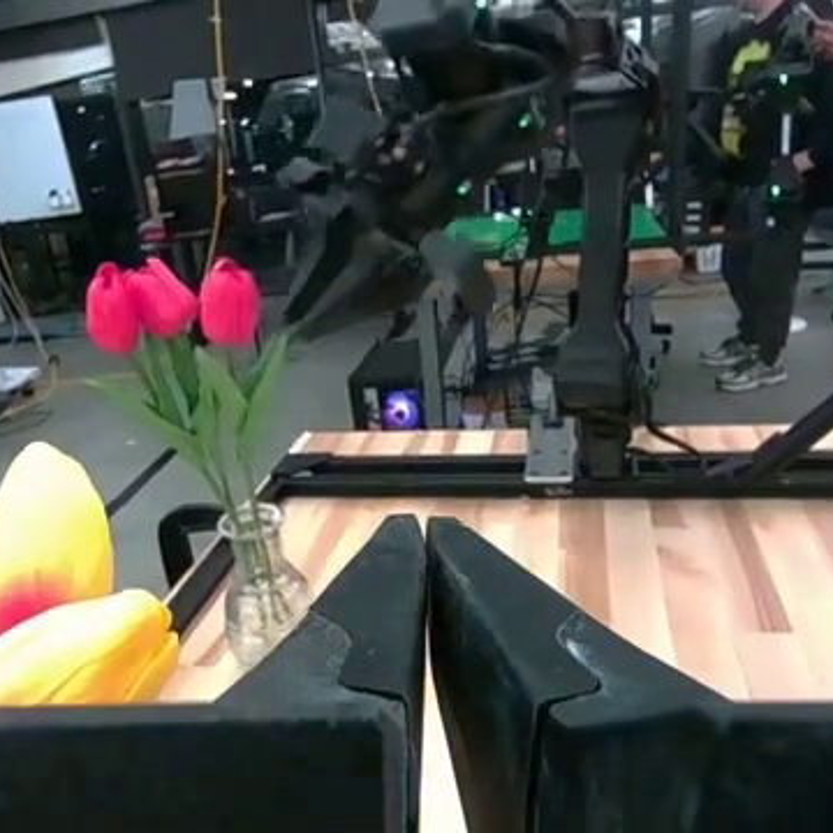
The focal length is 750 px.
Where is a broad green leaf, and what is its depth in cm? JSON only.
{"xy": [218, 382], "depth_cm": 45.5}
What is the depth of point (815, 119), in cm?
224.4
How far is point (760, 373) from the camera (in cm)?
335.0
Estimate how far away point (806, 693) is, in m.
0.502
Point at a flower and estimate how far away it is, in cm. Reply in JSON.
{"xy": [45, 544], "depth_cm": 16.4}
